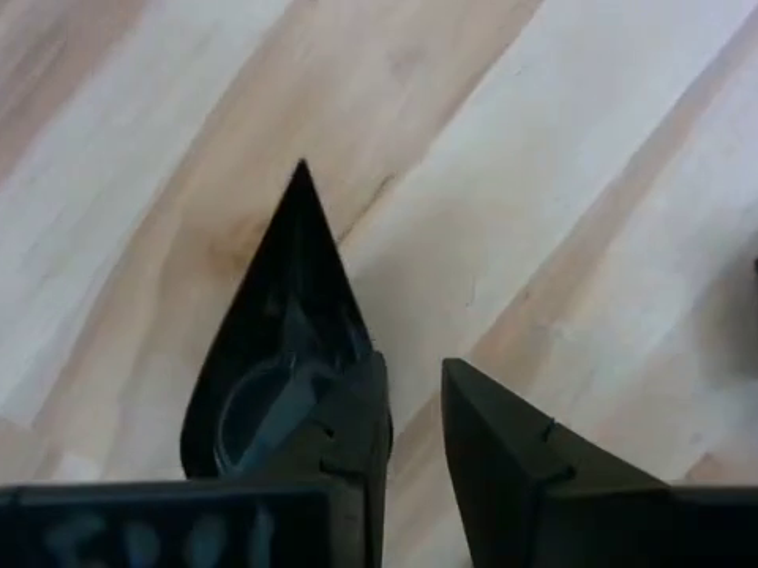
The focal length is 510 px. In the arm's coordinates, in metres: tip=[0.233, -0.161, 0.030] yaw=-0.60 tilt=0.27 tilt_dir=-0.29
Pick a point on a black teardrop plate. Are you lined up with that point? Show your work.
Black teardrop plate: pixel (278, 300)
Where the gripper would land: (372, 317)
Gap right in the picture ~ -0.026 m
Gap up in the picture ~ 0.010 m
Picture right, in the arm's axes = (cos(yaw), sin(yaw)) = (cos(-0.60), sin(-0.60)) = (0.825, -0.565)
Picture up, in the arm's axes = (-sin(yaw), cos(yaw)) = (0.565, 0.825)
Move = gap right * picture right + gap up * picture up = -0.026 * (0.825, -0.565) + 0.010 * (0.565, 0.825) = (-0.016, 0.023) m
New position = tip + move = (0.233, -0.161) + (-0.016, 0.023) = (0.217, -0.138) m
Length of the move = sqrt((-0.016)**2 + 0.023**2) = 0.028 m
Lined up (within 0.02 m)? 0.028 >= 0.02, so no
